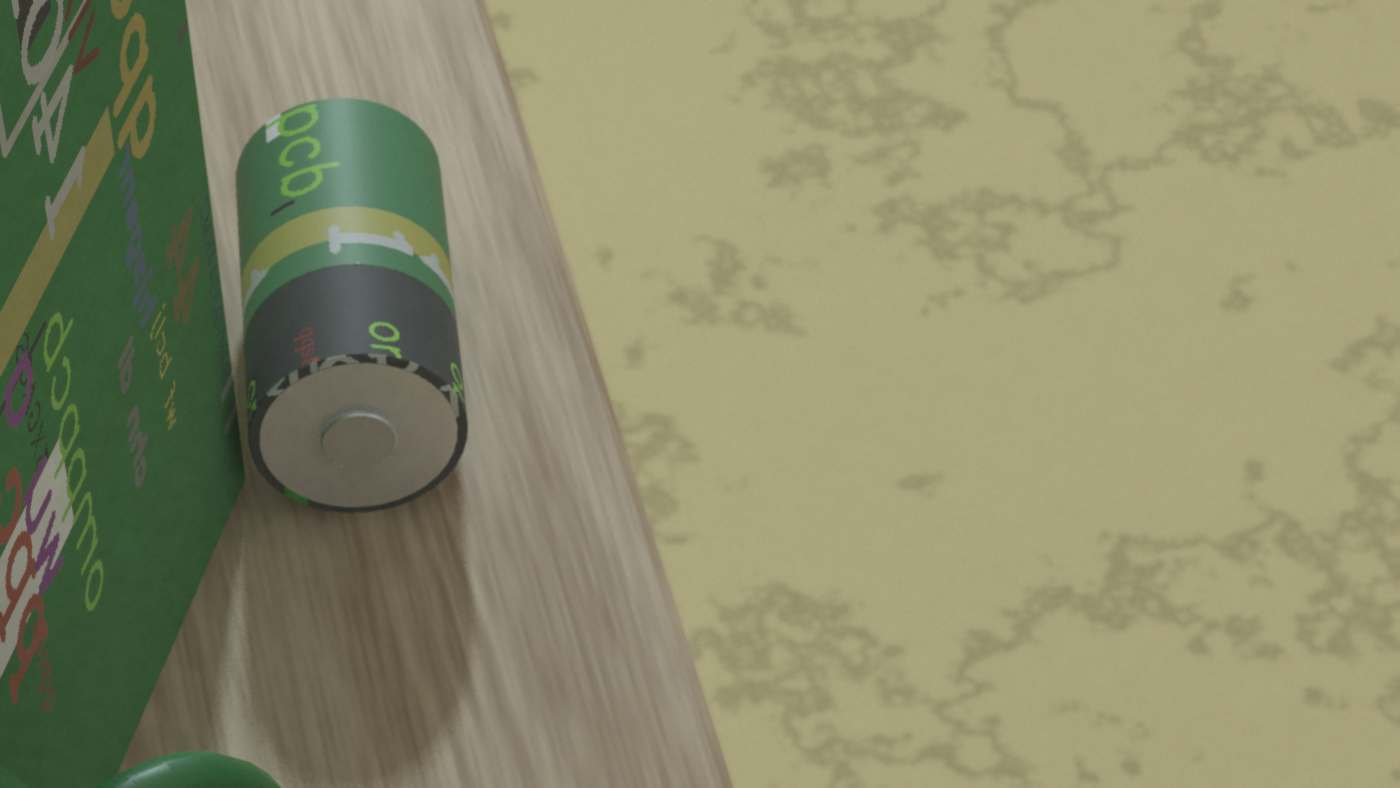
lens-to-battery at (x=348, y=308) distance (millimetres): 609
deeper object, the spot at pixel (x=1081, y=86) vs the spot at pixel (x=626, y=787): spot at pixel (x=1081, y=86)
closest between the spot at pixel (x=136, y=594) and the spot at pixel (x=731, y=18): spot at pixel (x=136, y=594)
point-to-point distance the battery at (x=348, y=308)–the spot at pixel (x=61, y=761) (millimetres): 88
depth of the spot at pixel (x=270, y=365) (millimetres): 608
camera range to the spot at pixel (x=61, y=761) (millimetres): 559
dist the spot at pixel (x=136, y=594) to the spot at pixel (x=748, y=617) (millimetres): 1094
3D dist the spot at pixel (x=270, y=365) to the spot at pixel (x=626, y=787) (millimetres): 85
